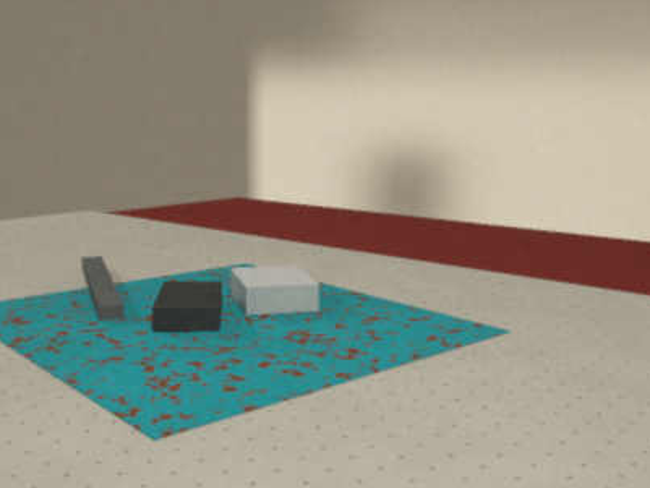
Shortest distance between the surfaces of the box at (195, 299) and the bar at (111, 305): 3 cm
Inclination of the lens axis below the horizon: 10 deg
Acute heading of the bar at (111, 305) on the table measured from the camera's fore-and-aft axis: 21 deg
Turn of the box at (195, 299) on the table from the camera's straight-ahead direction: 6 deg
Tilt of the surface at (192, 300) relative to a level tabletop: 1 deg
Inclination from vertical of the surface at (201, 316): 1 deg
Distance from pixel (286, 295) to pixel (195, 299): 9 cm
